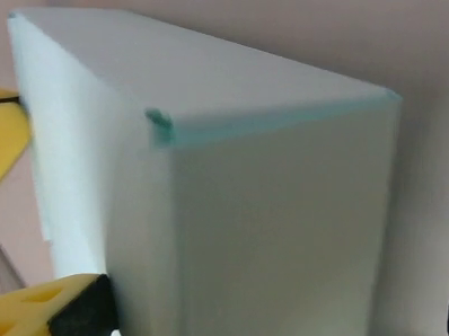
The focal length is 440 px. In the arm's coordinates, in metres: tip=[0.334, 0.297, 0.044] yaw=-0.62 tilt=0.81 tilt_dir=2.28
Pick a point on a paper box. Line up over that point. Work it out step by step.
Paper box: at (256, 240)
Where the gripper would land: (281, 296)
Offset right in the image ~ 0.010 m (as if seen from straight overhead; perspective puts the point's pixel left of the landing spot)
Offset up in the image ~ 0.023 m
Image right, in the arm's axes = (cos(yaw), sin(yaw)) = (cos(-0.62), sin(-0.62)) = (0.814, -0.581)
Image up, in the arm's axes = (-sin(yaw), cos(yaw)) = (0.581, 0.814)
Move = offset right * image right + offset up * image up = 0.010 * (0.814, -0.581) + 0.023 * (0.581, 0.814) = (0.022, 0.013) m
Target = tip + move = (0.334, 0.297) + (0.022, 0.013) = (0.356, 0.310) m
Distance to move = sqrt(0.022**2 + 0.013**2) = 0.026 m
Lined up already (within 0.02 m)? 0.026 >= 0.02, so no
